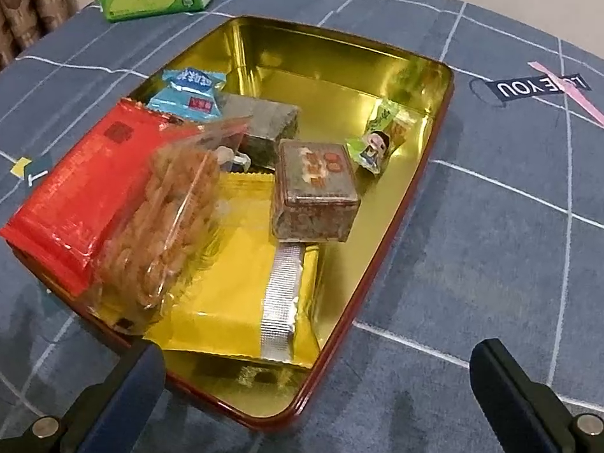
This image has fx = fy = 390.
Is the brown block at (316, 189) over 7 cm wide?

no

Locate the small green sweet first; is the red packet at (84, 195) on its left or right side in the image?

left

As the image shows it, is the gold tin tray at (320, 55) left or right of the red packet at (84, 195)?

right

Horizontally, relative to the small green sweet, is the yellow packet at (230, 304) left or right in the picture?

left

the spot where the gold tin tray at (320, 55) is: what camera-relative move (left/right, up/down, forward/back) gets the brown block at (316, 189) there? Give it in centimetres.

right by 0.2 cm, then up by 11.5 cm, then forward by 12.0 cm

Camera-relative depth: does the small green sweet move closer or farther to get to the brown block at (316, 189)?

closer

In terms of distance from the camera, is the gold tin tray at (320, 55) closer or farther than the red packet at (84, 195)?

farther

